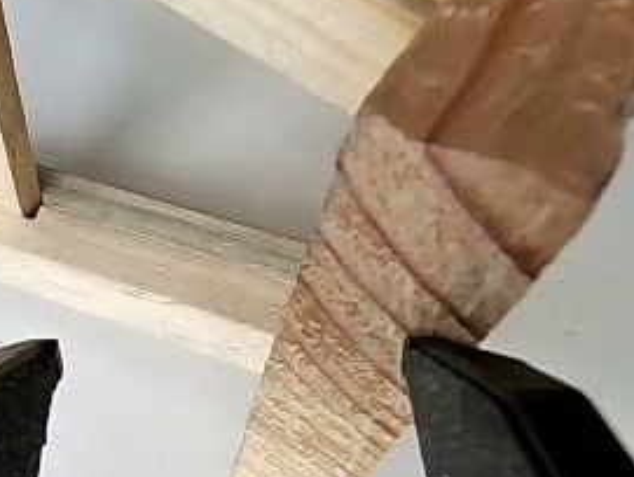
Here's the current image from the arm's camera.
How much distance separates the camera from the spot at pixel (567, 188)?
Roughly 7.6 centimetres.
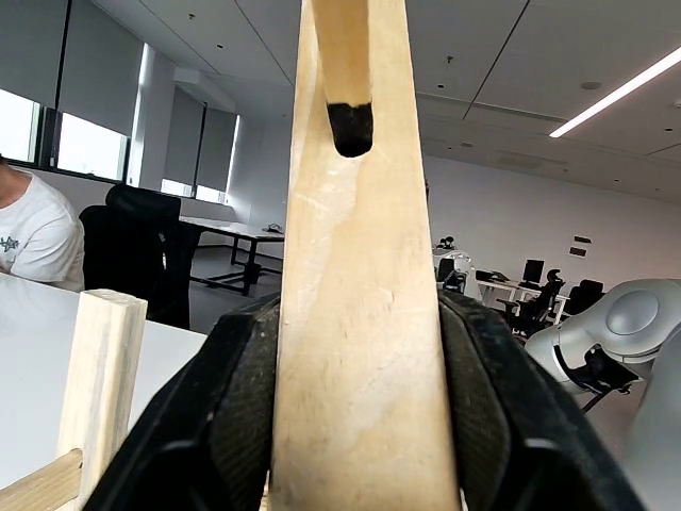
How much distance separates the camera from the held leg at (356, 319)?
Roughly 7.5 centimetres.
